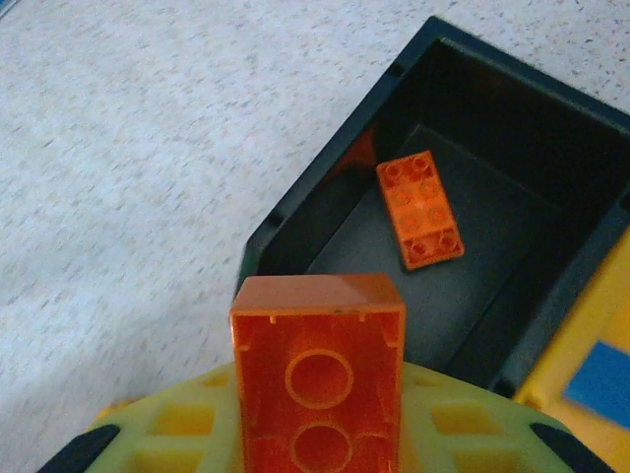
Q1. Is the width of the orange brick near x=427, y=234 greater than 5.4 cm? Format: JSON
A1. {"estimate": false}

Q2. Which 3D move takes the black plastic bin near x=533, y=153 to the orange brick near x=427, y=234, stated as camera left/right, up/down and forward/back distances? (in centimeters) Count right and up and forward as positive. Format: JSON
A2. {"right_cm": -5.2, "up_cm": -4.3, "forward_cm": 1.3}

